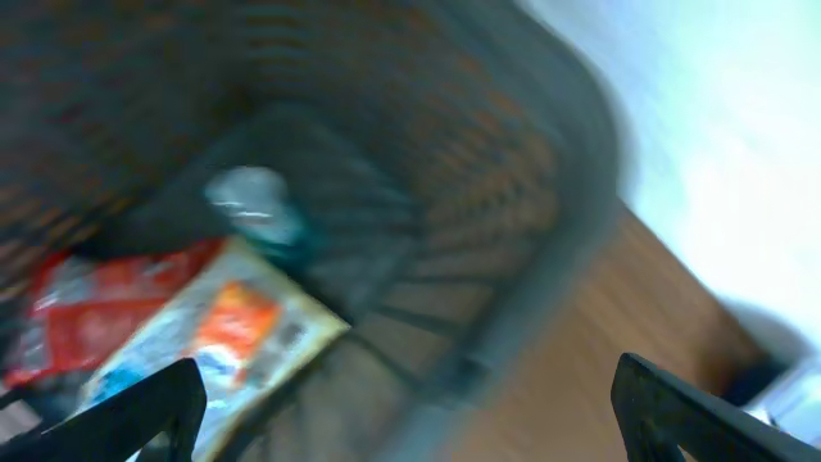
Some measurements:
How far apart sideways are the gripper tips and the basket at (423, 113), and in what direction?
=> 0.4 in right
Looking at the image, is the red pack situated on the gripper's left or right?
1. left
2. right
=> 1.
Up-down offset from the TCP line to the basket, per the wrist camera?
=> 0.5 in up
